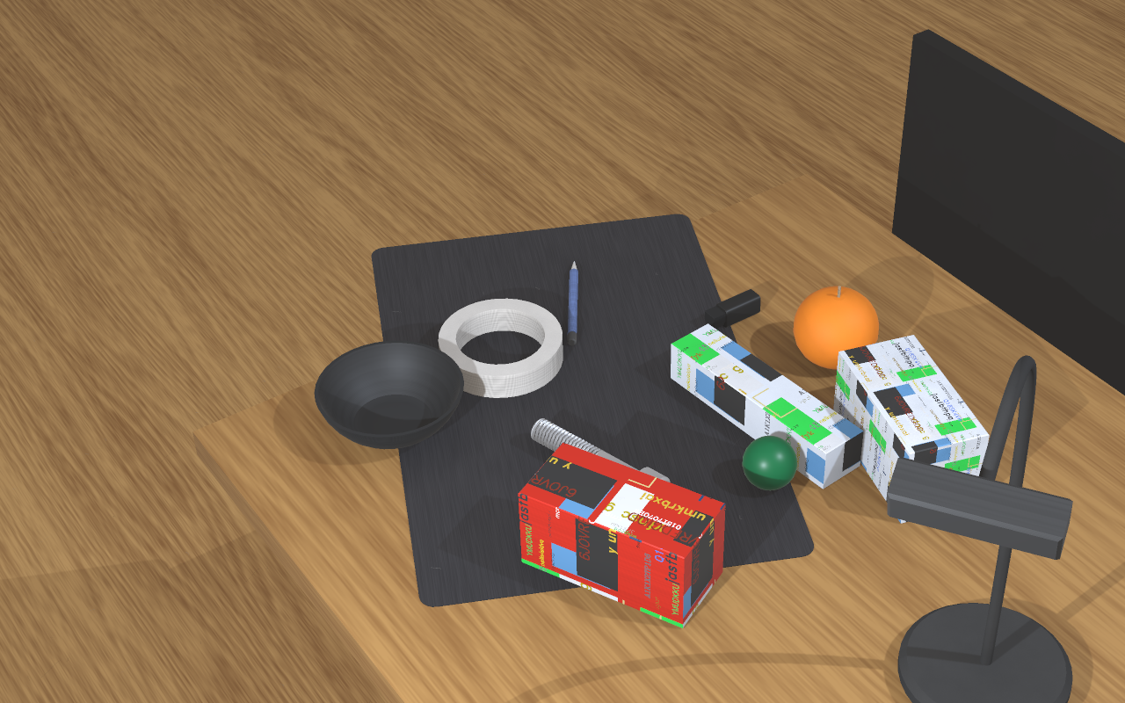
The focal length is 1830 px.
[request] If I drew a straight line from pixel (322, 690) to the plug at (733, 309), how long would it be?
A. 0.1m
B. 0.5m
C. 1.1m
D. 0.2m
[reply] C
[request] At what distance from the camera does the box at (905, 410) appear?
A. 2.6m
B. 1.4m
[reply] B
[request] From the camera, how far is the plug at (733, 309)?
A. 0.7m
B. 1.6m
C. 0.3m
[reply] B
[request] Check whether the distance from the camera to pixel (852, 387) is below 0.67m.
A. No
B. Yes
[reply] A
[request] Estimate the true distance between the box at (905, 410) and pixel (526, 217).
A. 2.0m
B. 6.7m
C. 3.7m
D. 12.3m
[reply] A
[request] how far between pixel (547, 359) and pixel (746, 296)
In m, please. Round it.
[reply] 0.2m
